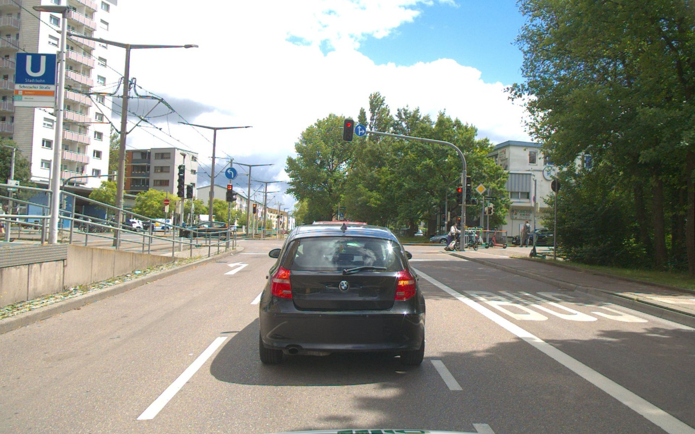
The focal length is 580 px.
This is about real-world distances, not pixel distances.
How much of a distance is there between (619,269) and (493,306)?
9291 millimetres

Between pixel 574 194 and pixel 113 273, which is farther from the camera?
pixel 574 194

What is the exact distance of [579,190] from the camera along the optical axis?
71.4 feet

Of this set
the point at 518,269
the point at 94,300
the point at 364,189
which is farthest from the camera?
the point at 364,189

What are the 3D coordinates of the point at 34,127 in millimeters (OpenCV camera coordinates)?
(-43003, -11075, 78914)

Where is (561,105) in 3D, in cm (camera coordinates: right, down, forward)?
(609, -301, 1706)

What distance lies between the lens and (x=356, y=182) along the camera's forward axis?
75256 mm

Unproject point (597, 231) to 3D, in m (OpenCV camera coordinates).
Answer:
(8.66, 0.62, 20.69)

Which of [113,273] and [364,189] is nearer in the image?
[113,273]

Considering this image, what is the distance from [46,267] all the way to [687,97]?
638 inches

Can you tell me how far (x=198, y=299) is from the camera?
10.8 metres

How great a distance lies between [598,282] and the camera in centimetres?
1420

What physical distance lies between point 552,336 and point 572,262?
1346 centimetres

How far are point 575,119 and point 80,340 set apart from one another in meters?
12.2

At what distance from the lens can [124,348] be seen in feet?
22.0

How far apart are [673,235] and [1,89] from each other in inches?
3334

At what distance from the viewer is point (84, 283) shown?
11.2 metres

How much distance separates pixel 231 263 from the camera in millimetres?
19769

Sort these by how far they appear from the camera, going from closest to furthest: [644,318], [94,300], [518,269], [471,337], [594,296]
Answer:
[471,337] → [644,318] → [94,300] → [594,296] → [518,269]

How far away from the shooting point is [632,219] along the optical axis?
20.8m

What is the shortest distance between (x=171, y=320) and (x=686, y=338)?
23.6 ft

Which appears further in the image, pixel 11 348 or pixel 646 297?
pixel 646 297

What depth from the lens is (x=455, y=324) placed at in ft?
28.1
